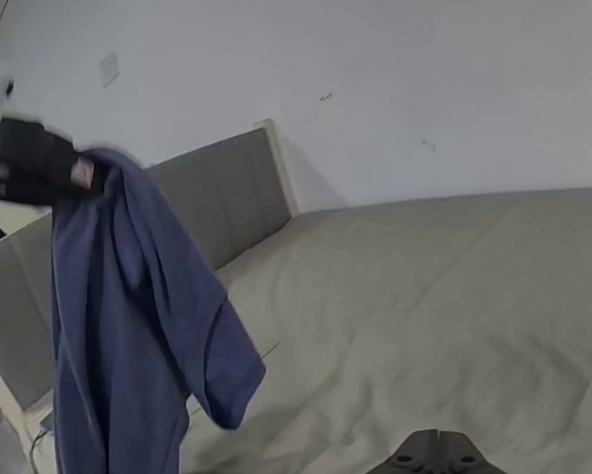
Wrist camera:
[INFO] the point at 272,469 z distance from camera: 15.6 in
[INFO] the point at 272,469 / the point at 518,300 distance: 16.7 in
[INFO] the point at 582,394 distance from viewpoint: 12.2 in
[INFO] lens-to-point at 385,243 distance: 36.9 in
